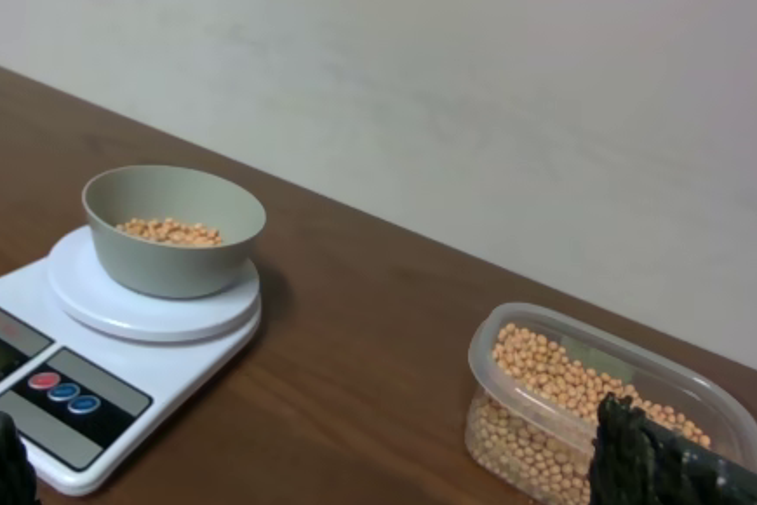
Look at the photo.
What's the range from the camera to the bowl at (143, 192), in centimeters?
41.7cm.

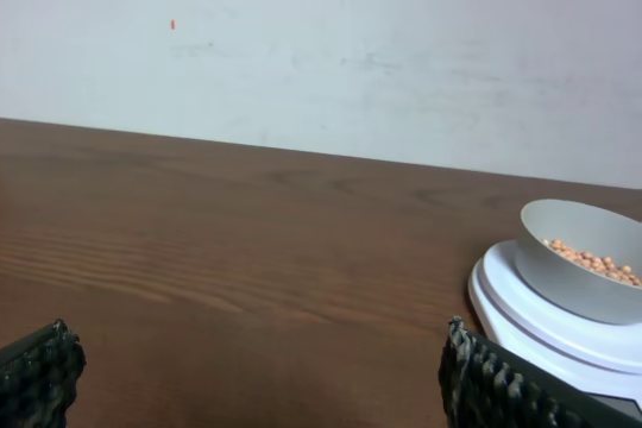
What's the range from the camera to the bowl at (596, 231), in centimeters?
34.3cm.

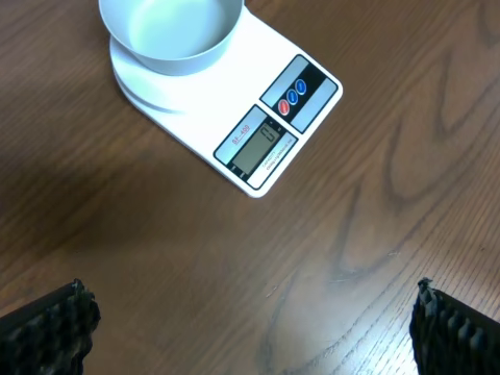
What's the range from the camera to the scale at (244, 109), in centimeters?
33.0cm.

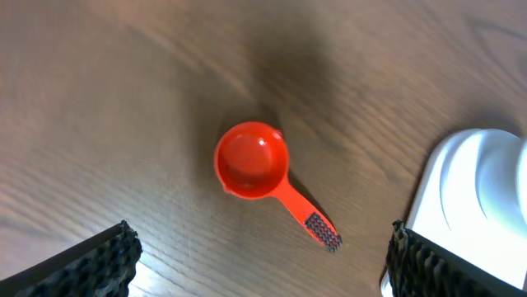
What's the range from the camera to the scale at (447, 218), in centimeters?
27.1cm.

